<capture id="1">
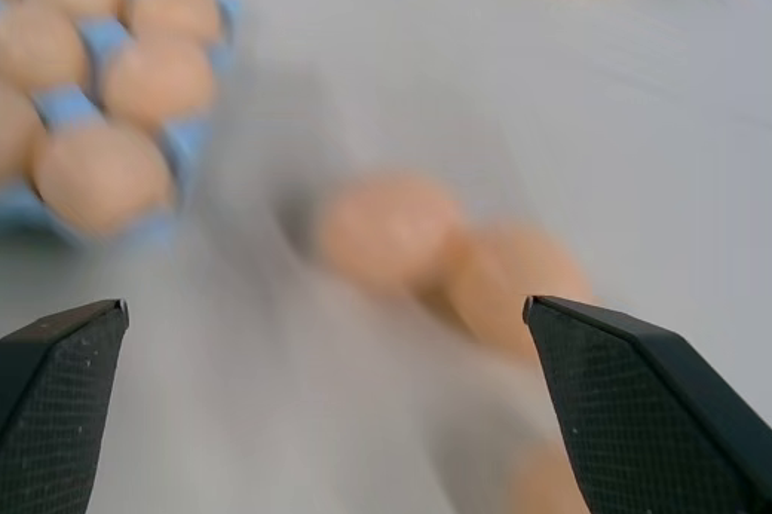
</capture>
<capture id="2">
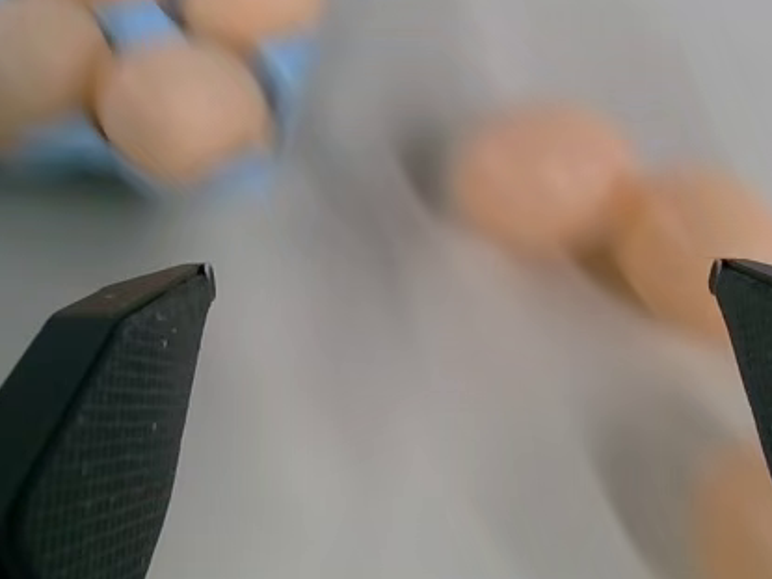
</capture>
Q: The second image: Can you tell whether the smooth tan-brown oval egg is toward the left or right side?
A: Left.
